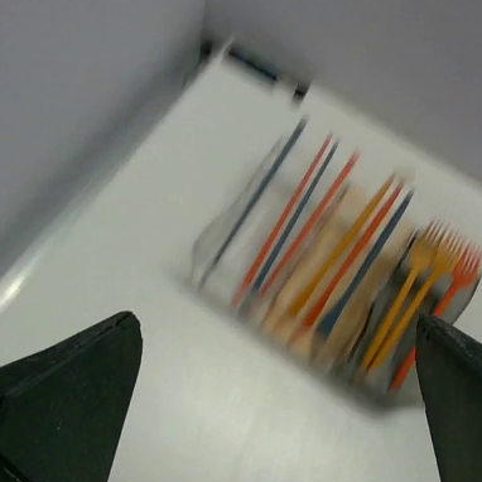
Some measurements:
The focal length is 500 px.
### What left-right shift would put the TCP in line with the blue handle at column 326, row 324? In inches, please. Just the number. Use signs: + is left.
-1.4

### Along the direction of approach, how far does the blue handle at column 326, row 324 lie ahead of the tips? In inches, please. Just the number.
7.1

